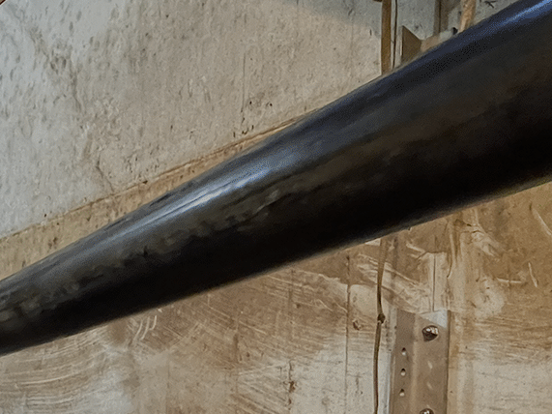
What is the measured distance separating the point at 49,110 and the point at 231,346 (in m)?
1.07

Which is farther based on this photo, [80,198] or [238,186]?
[80,198]

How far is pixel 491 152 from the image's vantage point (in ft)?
1.56

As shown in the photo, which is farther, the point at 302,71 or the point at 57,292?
the point at 302,71

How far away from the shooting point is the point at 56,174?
2172mm

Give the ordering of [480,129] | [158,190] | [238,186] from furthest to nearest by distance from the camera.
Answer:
[158,190], [238,186], [480,129]

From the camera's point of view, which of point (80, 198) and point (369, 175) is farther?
point (80, 198)

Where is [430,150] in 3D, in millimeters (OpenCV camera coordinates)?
(93, -35, 492)

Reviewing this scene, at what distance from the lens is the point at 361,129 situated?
20.7 inches

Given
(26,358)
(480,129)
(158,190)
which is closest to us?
(480,129)

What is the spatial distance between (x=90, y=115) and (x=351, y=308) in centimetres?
105

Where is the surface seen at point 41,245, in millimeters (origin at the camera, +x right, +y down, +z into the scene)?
(-693, 112, 2183)

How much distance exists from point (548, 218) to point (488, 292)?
0.14 metres

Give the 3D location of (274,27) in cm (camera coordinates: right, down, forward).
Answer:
(-1, -36, 158)

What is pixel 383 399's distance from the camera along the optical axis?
4.10ft

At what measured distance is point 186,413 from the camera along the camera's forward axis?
1636 millimetres

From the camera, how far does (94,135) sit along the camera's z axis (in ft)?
6.70

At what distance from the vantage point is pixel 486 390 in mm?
1142

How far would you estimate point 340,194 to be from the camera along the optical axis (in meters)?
0.54

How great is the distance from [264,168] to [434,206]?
131 millimetres

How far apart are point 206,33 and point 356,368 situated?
852 millimetres

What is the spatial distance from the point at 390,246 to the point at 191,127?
620 mm

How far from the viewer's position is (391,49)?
1295 mm
